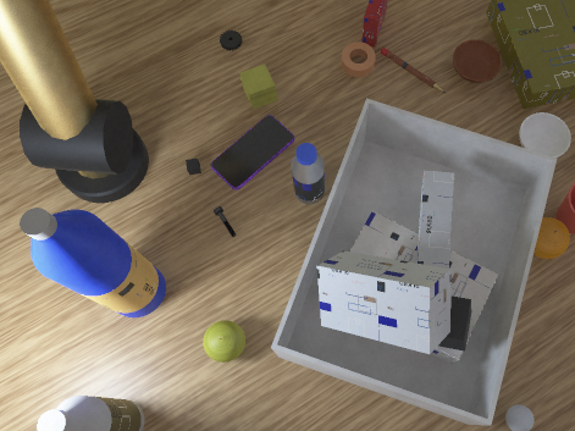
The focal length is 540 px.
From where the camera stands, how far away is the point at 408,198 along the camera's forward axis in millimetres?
897

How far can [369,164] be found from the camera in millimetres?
924

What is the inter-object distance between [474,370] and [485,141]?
1.143 feet

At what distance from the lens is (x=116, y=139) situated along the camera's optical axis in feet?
2.795

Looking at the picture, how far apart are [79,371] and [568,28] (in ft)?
3.254

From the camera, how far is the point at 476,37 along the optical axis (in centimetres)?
100.4

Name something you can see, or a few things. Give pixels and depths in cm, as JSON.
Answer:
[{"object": "bottle", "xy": [93, 260], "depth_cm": 64.5}, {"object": "box", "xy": [436, 219], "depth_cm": 77.1}, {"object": "ball", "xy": [519, 419], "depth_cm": 72.7}]

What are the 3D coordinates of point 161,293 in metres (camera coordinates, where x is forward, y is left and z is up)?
(0.857, 0.190, -0.121)

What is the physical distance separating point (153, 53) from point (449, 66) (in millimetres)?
540

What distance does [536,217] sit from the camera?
75.3 cm

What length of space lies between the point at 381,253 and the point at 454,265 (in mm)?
111

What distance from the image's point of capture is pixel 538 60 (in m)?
0.919

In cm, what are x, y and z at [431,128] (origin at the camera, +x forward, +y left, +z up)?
(82.7, -22.3, 13.4)

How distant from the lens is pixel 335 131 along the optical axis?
37.57 inches

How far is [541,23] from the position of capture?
946 mm
